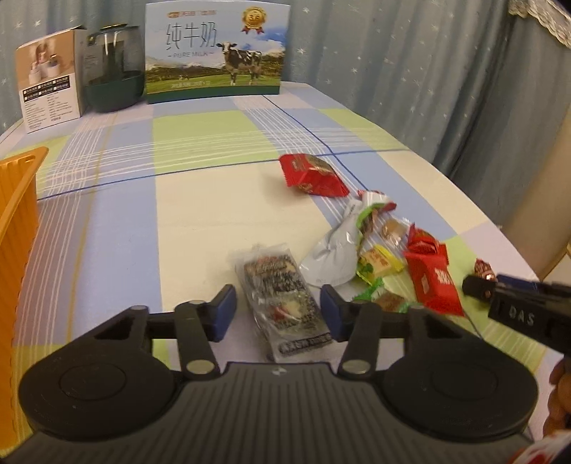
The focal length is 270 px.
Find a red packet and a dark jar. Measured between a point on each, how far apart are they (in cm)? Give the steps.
Red packet: at (311, 174), depth ≈ 24.4 cm
Dark jar: at (114, 67), depth ≈ 34.6 cm
Gap across the image ≈ 40.1 cm
Depth gap = 34.6 - 24.4 = 10.2 cm
Straight-line distance = sqrt(gap across the image^2 + depth gap^2) = sqrt(40.1^2 + 10.2^2) = 41.4 cm
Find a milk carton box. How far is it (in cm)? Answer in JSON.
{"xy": [215, 50], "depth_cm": 40.9}
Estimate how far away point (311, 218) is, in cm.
24.0
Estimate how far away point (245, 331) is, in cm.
15.5
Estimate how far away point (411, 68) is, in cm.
82.1
